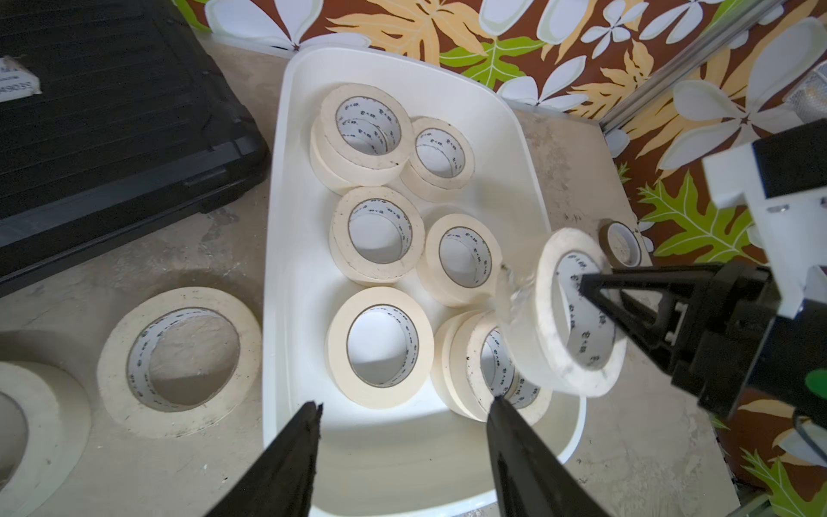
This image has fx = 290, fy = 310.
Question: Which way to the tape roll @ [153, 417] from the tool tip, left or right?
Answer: left

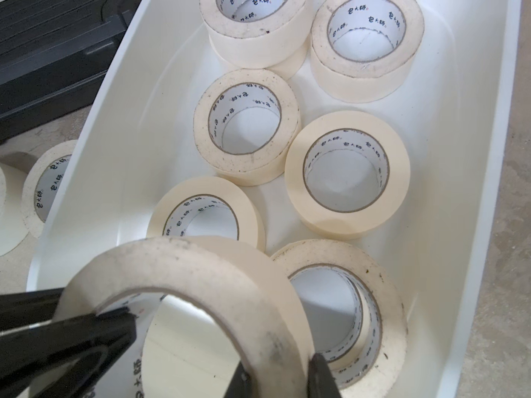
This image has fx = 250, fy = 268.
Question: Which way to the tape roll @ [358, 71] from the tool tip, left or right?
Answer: right

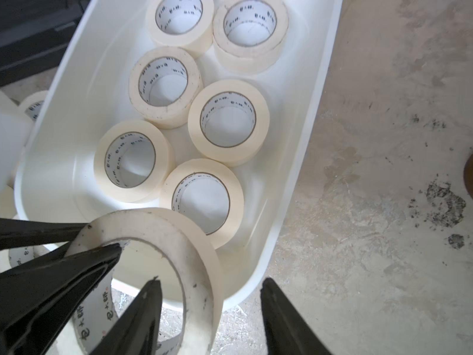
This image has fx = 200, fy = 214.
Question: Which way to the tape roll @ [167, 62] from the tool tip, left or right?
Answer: left

